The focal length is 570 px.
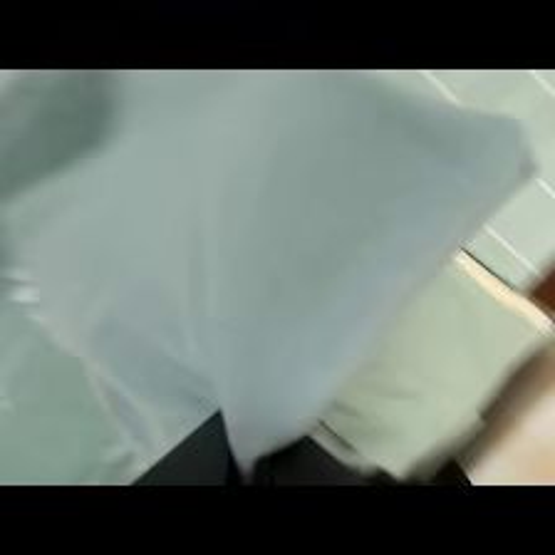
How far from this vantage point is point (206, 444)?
6.12 inches

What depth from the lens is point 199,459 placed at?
145 millimetres

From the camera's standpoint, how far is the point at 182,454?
0.148 m
